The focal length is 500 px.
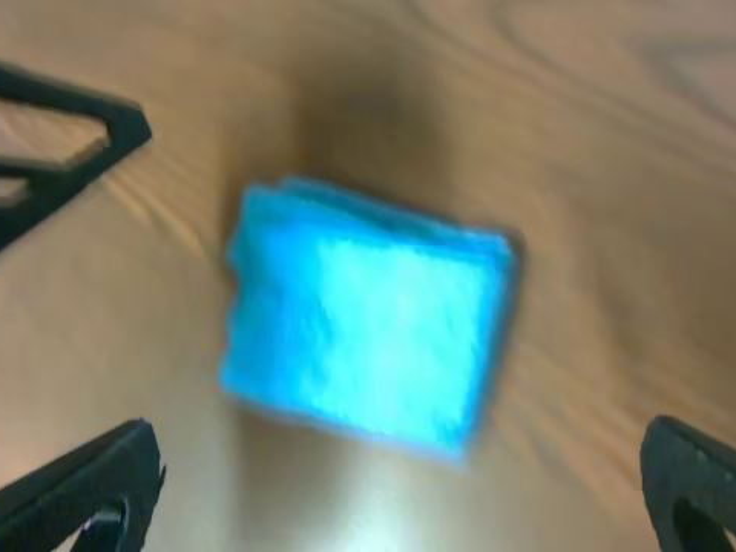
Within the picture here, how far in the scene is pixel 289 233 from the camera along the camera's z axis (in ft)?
0.922

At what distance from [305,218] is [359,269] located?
0.145ft

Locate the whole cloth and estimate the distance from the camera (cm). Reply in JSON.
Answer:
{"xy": [368, 338], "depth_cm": 26.1}

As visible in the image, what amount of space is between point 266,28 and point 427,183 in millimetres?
196

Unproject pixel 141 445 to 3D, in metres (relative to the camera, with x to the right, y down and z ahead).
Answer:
(-0.041, 0.031, 0.092)

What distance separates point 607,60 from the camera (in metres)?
0.300

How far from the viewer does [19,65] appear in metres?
0.475

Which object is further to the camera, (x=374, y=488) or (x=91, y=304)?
(x=91, y=304)

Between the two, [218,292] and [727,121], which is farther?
[218,292]

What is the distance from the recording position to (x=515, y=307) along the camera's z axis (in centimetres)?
27.8

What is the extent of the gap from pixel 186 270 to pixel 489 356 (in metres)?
0.216

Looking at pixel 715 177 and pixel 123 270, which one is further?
pixel 123 270

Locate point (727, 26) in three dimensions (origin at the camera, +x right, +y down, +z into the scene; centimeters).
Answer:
(21.4, -14.9, 28.2)

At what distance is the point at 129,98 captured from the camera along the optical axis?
1.372 ft

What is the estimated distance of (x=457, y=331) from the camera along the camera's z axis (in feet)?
0.820

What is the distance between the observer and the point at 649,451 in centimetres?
9.0

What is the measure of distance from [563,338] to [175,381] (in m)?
0.245

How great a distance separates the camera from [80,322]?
0.371 metres
